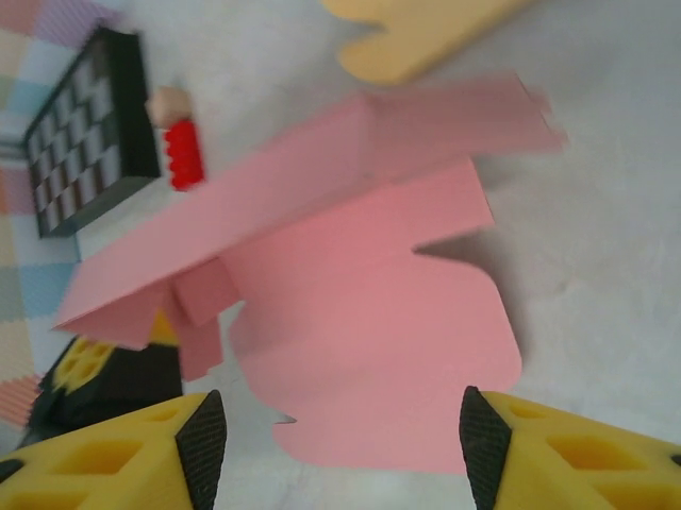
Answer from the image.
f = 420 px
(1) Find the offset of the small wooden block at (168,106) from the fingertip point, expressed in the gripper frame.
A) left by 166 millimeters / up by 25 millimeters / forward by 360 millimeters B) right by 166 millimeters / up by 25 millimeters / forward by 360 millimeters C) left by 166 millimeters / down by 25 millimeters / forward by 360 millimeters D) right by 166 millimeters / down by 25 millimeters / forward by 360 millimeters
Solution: A
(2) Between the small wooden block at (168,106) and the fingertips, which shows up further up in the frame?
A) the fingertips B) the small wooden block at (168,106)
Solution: B
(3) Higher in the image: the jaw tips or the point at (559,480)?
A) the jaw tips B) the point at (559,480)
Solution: A
